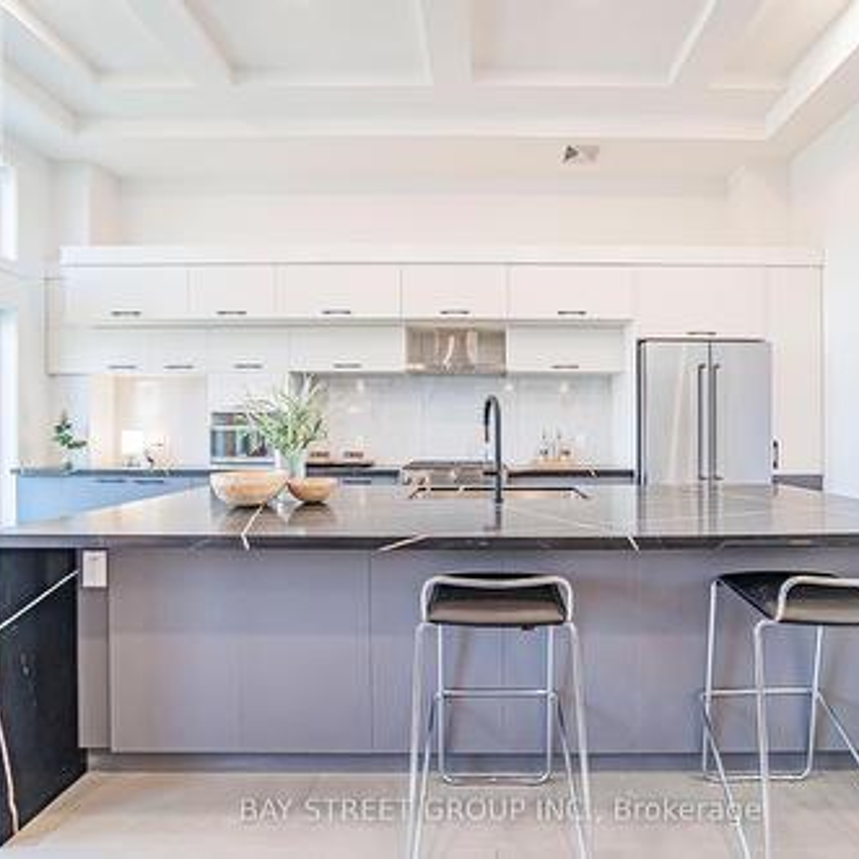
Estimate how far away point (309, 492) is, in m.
2.654
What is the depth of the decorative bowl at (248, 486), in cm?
251.2
